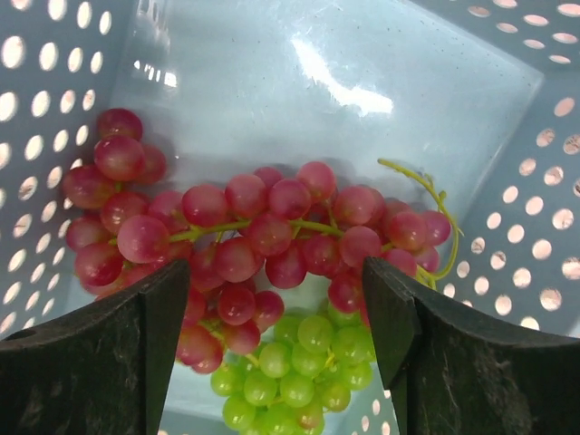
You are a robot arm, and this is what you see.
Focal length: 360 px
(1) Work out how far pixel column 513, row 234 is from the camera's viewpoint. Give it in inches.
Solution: About 6.3 in
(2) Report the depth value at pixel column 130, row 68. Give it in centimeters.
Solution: About 15.5 cm
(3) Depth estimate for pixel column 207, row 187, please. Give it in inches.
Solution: About 6.1 in
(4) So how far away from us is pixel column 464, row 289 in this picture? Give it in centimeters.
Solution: About 17.7 cm
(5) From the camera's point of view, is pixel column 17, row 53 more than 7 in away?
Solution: No
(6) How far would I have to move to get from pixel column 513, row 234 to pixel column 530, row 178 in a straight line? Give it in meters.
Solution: About 0.026 m
